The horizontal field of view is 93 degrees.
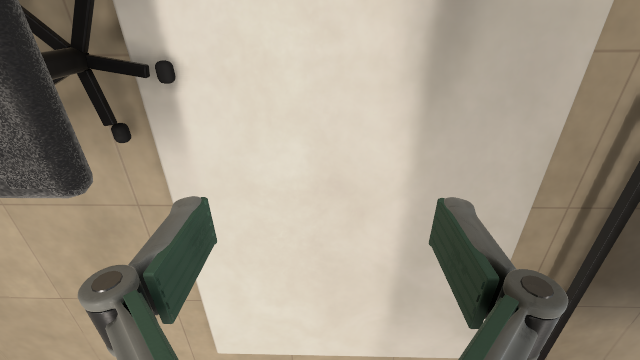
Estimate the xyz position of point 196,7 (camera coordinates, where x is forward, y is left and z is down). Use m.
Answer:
(0.899, 0.363, -0.507)

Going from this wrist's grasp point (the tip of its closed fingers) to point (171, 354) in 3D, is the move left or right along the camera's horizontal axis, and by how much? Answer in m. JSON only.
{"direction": "left", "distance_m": 0.035}

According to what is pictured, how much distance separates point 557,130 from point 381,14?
2.385 ft

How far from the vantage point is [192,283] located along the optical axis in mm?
116

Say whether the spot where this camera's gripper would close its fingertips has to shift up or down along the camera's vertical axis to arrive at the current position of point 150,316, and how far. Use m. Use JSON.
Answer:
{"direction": "down", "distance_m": 0.018}

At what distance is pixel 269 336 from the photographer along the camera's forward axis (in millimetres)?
1662

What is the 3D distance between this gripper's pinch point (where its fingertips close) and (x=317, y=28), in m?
0.913

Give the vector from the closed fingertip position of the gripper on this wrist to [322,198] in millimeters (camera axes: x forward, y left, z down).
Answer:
(1079, -9, 56)

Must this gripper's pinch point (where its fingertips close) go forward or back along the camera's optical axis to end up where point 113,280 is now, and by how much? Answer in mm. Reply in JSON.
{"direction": "back", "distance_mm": 47}

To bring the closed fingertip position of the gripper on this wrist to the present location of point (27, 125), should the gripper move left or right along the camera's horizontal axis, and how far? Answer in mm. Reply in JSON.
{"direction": "left", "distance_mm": 554}

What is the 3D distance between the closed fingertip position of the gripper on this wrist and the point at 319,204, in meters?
1.097

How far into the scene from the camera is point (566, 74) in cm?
96.2

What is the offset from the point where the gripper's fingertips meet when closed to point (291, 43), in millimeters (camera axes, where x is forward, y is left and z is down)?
(804, 88, -436)

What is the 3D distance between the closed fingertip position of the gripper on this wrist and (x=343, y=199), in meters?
1.084

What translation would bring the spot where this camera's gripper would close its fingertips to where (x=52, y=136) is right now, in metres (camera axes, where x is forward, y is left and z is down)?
(0.470, 0.530, -0.103)

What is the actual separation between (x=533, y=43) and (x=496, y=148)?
1.127 feet

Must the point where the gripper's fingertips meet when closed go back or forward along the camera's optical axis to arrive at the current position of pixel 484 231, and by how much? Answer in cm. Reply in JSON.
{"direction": "back", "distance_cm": 2.7}

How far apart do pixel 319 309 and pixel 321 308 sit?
0.042ft

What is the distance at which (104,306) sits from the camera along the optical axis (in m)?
0.084

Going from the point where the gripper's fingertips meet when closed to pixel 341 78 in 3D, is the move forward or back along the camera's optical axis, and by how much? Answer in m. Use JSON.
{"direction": "forward", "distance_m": 0.851}
